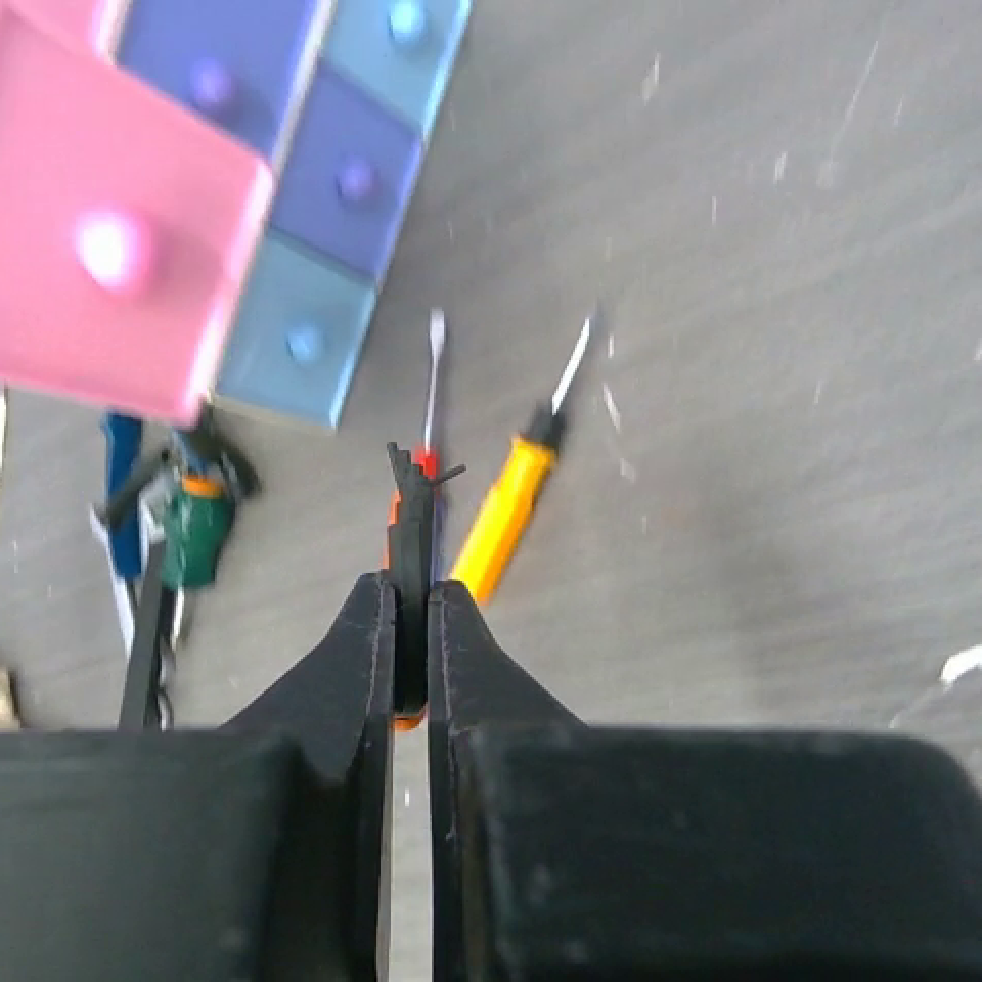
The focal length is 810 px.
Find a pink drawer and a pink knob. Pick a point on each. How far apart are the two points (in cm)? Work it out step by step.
Pink drawer: at (48, 142), depth: about 16.8 cm
Pink knob: at (115, 240), depth: about 18.2 cm
Offset across the image: about 1.9 cm
Depth offset = 18.2 - 16.8 = 1.4 cm
Distance = sqrt(offset across the image^2 + depth offset^2) = sqrt(1.9^2 + 1.4^2) = 2.4 cm
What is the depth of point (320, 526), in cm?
40.6
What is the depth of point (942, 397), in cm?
24.8
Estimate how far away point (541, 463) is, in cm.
31.9
